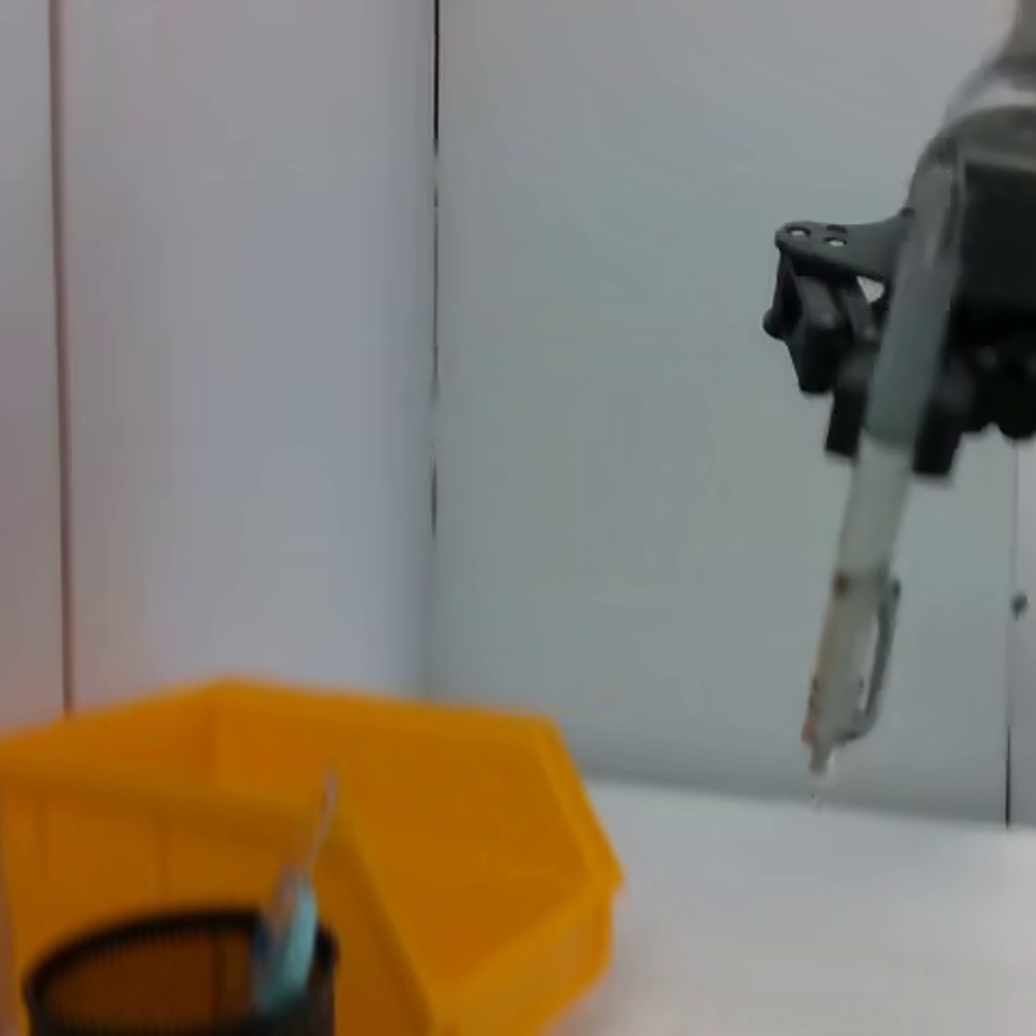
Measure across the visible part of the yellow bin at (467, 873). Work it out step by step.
Physical span ≈ 23.6 cm
Edge pixels: (1, 822), (611, 897)
Span in the image = √((611 − 1)² + (897 − 822)²) = 615 px
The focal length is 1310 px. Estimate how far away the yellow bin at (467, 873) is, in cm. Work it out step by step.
Depth = focal length × physical span ÷ span in the image = 1310 × 23.6 ÷ 615 = 50.3 cm
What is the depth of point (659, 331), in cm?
87.2
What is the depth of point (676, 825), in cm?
79.3
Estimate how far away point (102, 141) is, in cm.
56.8
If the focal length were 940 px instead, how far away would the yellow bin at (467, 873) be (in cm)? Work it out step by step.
Depth = focal length × physical span ÷ span in the image = 940 × 23.6 ÷ 615 = 36.1 cm
